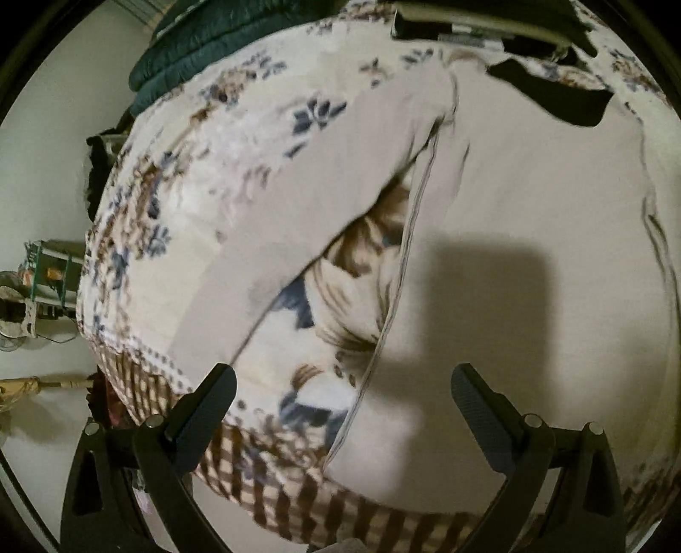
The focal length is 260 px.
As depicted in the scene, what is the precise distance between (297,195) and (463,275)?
172 millimetres

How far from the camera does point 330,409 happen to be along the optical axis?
205 millimetres

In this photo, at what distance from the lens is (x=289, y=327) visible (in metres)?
0.227

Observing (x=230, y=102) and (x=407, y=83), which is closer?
(x=407, y=83)

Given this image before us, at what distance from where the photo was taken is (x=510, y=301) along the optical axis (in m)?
0.174

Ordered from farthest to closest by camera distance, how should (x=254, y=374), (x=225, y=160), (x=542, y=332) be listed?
(x=225, y=160)
(x=254, y=374)
(x=542, y=332)

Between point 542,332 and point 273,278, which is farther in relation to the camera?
point 273,278

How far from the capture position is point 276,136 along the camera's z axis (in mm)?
276

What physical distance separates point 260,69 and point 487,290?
0.505 metres

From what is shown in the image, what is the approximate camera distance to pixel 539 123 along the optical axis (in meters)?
0.183

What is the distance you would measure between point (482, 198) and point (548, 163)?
0.312 ft

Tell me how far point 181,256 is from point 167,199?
13.0cm

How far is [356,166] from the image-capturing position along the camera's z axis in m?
0.235

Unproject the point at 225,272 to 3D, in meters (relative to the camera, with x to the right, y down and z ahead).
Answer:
(-0.125, -0.016, 0.258)

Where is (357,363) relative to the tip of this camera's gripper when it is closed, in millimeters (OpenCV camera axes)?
(12, 27, 75)

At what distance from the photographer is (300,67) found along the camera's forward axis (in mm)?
301

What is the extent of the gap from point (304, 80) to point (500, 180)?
301 millimetres

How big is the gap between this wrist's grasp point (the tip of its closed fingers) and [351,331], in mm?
80

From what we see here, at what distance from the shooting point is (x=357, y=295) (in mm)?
212

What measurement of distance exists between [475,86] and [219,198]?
34.5 cm

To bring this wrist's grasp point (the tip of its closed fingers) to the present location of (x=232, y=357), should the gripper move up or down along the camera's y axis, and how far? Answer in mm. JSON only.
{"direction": "down", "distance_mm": 37}

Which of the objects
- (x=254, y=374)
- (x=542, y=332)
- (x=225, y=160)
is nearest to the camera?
(x=542, y=332)

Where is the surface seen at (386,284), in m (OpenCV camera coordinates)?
(0.035, -0.002, 0.207)

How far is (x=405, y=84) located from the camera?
241mm

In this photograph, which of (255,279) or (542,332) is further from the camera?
(255,279)

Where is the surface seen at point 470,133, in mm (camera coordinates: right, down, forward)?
(128, -155, 206)

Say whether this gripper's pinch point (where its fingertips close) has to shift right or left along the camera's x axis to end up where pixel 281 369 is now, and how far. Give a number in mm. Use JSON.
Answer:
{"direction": "left", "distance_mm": 56}
